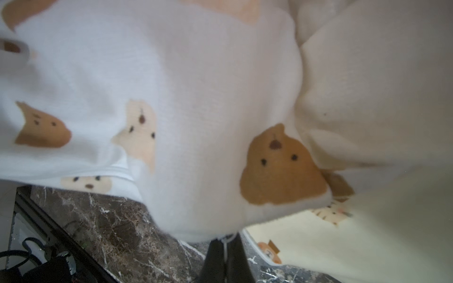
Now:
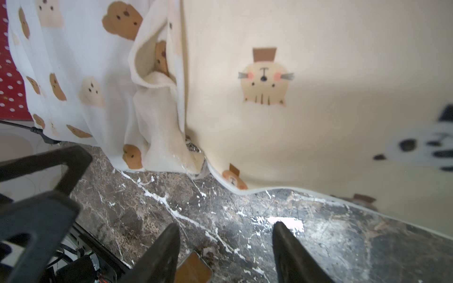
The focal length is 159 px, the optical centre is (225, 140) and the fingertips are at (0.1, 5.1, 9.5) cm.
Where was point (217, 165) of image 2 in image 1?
[255, 235]
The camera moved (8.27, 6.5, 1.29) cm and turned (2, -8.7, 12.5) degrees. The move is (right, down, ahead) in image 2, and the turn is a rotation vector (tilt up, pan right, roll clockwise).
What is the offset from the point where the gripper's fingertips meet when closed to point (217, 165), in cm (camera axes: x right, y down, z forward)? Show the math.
Match in image 1: (255, 235)
Lens distortion: small
Without the rotation = (255, 235) rotated by (-2, 8.7, -12.5) degrees = (304, 236)
Shift in x = 304 - 217 = 87 px
Pixels from centre = 304 - 225 = 79 px
Depth = (focal length * move right - pixels from centre * move ahead) / shift = (159 * 8.27 - 79 * 1.29) / 87 = (1314.93 - 101.91) / 87 = 1213.02 / 87 = 13.9 cm
Right of the camera: about -0.7 cm
Down from the camera: about 2.0 cm
From the fingertips = (right, down, depth) - fingertips = (-0.7, 2.0, 13.9) - (0.1, 5.1, 9.5) = (-0.8, -3.1, 4.4) cm
Between the fingers? no
